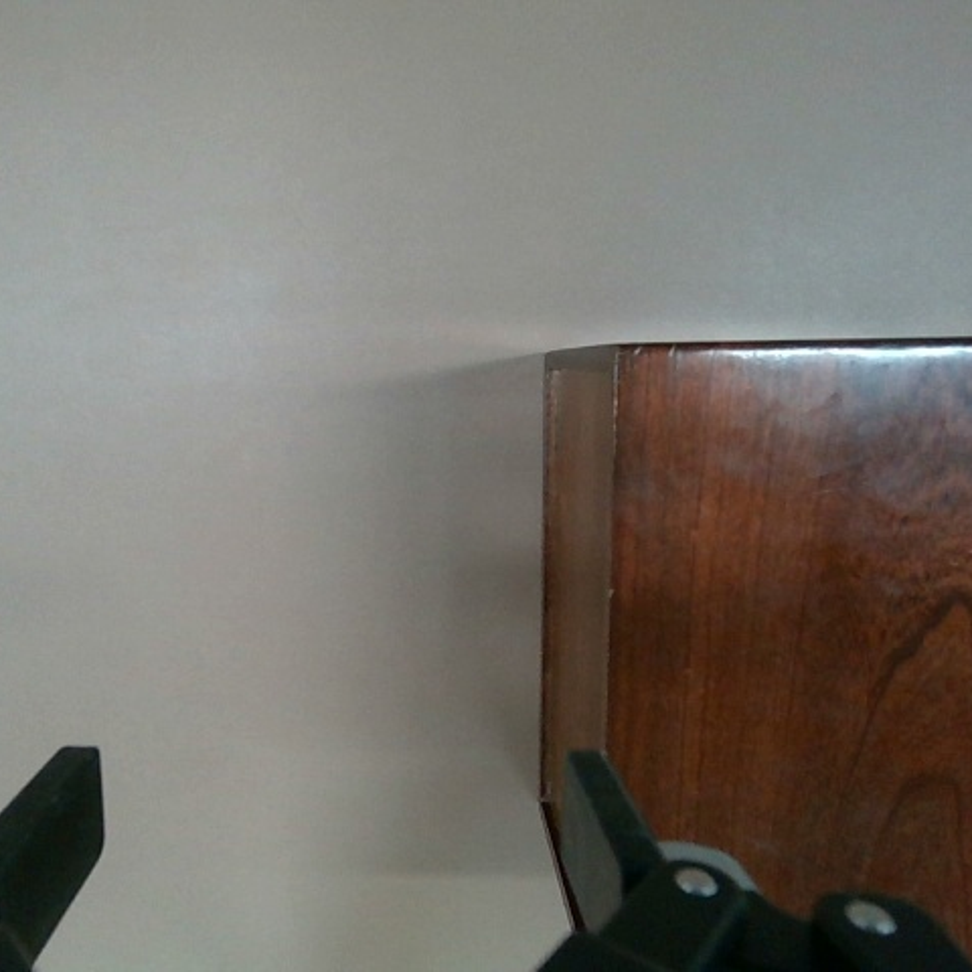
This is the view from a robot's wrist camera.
Operator: Give the horizontal offset in the image from the fingertips to the box located at (800, 628). Answer in centimetres. Leave out the unit. Count right as positive.
Robot: 20
Operator: how much further does the gripper need to advance to be level with the box located at (800, 628)
Answer in centimetres. Leave out the unit.
Robot: 20
